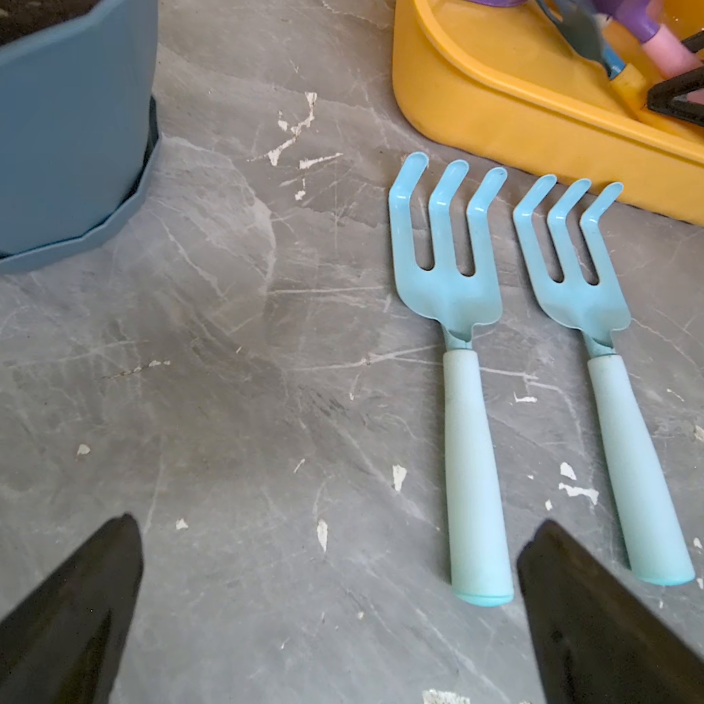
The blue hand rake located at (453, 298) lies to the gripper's right.
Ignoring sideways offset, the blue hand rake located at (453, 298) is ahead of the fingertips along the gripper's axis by 0.16 m.
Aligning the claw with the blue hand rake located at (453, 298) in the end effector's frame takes 0.07 m right and 0.03 m down.
